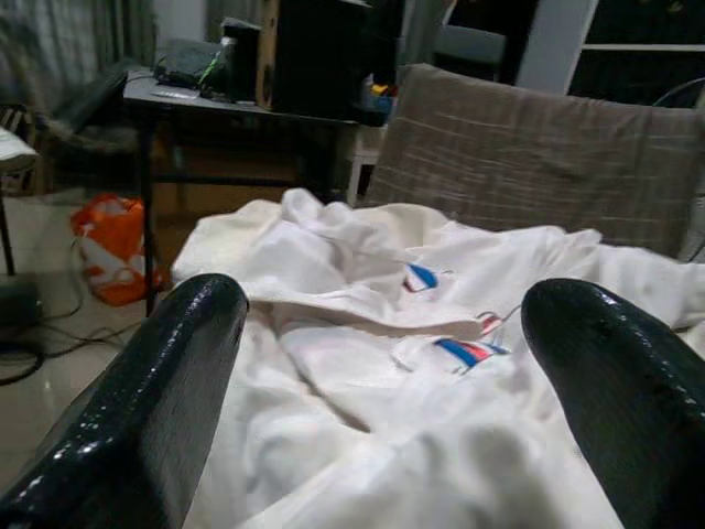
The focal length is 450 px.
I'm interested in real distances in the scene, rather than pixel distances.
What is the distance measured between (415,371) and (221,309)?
0.135 meters

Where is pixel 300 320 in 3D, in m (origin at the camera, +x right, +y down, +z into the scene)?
(-0.028, 0.032, 0.239)

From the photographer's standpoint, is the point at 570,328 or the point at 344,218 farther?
the point at 344,218

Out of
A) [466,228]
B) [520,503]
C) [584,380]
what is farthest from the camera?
[466,228]

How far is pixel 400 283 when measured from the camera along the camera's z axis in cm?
32.3

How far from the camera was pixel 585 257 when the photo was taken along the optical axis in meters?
0.332

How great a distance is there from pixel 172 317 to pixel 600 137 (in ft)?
1.873

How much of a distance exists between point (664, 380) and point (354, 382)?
0.162 meters

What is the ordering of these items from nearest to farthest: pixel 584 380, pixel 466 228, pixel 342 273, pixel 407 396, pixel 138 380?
1. pixel 138 380
2. pixel 584 380
3. pixel 407 396
4. pixel 342 273
5. pixel 466 228

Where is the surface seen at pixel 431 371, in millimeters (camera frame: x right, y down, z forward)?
(37, 51, 205)

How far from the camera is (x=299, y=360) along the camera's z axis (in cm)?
21.7

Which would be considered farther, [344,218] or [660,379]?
[344,218]

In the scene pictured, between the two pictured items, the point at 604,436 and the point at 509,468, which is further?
the point at 509,468

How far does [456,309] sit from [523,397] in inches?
5.89

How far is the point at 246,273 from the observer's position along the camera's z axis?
24.3cm

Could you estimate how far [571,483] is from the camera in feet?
0.400

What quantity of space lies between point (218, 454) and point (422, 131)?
0.485m

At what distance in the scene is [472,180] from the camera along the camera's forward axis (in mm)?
559

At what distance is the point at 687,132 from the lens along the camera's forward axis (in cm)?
49.0

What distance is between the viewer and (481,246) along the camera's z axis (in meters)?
0.407

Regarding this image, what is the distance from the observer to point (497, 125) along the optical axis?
55.6cm

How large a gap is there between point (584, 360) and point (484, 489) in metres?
0.062

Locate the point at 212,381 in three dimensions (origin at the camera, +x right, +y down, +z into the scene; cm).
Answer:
(-2.6, 2.2, 8.3)
